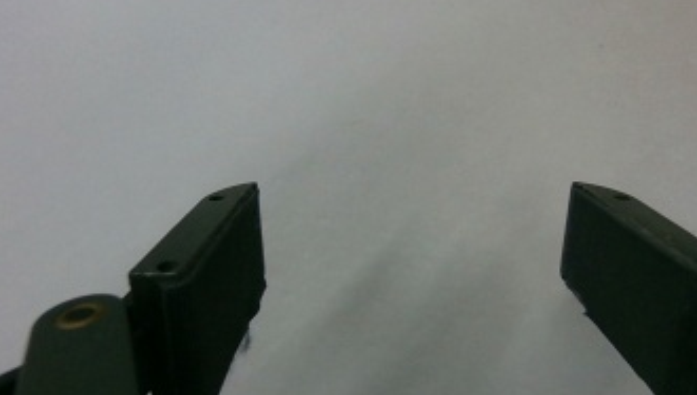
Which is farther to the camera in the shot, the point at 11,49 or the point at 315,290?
the point at 11,49

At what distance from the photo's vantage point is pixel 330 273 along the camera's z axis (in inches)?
5.65

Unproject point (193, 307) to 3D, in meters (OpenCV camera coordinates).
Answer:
(-0.023, 0.016, 0.070)

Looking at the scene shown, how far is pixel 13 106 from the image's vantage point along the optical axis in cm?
21.0

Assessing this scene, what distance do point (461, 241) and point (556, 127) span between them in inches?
1.92

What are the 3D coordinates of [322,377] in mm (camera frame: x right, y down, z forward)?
(-7, 51, 133)

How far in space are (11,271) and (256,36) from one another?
4.99 inches

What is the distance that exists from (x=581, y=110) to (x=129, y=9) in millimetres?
202

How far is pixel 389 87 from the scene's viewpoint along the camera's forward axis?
0.539 feet

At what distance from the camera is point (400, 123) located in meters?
0.157

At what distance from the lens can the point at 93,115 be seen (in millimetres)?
195

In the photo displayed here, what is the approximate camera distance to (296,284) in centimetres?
14.5

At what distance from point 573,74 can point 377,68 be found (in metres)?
0.069

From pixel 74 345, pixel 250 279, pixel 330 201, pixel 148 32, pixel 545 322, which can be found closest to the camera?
pixel 74 345

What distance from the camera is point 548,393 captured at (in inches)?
4.62

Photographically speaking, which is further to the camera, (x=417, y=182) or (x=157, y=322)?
(x=417, y=182)

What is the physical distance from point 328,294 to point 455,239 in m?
0.042

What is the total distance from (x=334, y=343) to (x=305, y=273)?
0.023 m

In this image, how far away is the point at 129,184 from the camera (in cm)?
17.7

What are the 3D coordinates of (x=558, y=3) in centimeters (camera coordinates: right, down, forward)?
(7.7, -7.1, 16.1)

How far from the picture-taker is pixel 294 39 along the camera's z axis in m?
0.185

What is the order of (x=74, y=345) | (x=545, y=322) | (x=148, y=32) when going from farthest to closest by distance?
(x=148, y=32), (x=545, y=322), (x=74, y=345)

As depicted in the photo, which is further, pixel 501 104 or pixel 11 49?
pixel 11 49
